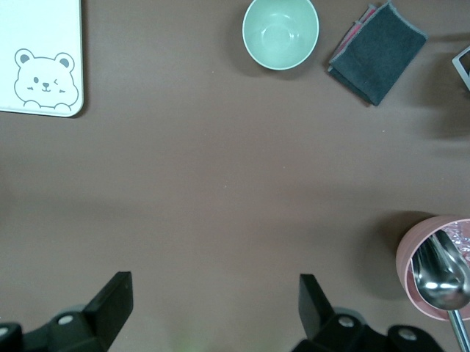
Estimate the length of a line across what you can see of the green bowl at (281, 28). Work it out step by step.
Physical size ≈ 12.0 cm
Opposite edges: (242, 35), (318, 35)
Apparent size = 318 − 242 = 76 px
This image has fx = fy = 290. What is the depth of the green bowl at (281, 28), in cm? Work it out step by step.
Depth = focal length × physical size ÷ apparent size = 290 × 12.0 ÷ 76 = 45.8 cm
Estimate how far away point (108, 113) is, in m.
0.524
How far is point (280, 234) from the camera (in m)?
0.575
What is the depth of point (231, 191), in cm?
55.6
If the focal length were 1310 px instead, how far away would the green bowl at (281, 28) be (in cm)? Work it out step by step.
Depth = focal length × physical size ÷ apparent size = 1310 × 12.0 ÷ 76 = 206.8 cm
